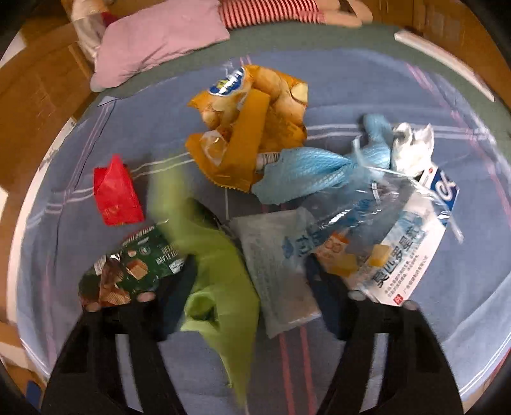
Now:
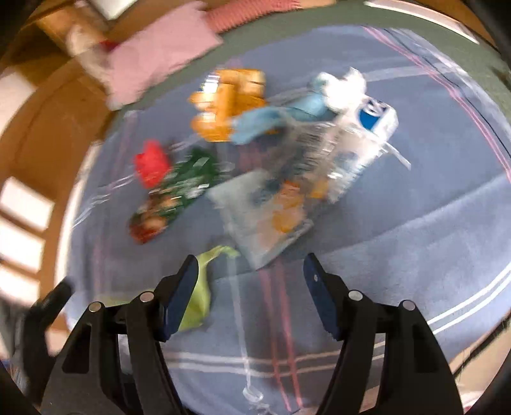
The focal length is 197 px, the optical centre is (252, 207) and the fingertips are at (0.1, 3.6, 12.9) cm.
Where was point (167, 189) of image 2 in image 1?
[132, 252]
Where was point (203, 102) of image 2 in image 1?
[209, 111]
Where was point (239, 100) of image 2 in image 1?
[271, 122]
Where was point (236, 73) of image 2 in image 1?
[273, 76]
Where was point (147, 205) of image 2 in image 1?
[105, 268]
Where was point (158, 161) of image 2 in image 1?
[123, 189]
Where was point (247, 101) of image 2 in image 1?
[280, 128]
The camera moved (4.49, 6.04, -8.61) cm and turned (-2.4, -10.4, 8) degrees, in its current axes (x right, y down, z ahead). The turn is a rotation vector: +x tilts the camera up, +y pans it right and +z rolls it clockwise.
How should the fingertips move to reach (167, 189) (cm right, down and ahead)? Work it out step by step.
In image 1: (132, 252)
Lens distortion: too large to triangulate
Depth ≈ 21.9 cm
Right of the camera ≈ -10.2 cm
Down from the camera ≈ -2.1 cm
From the fingertips = (right, down, depth) − fingertips = (-10.2, -2.1, 21.9) − (0.1, 3.6, 12.9) = (-10.3, -5.7, 9.0) cm
Between the fingers? no
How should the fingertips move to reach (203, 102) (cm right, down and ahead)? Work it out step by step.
In image 1: (209, 111)
Lens distortion: too large to triangulate
Depth ≈ 22.6 cm
Right of the camera ≈ -6.5 cm
Down from the camera ≈ -13.7 cm
From the fingertips = (right, down, depth) − fingertips = (-6.5, -13.7, 22.6) − (0.1, 3.6, 12.9) = (-6.6, -17.3, 9.7) cm
Between the fingers? no
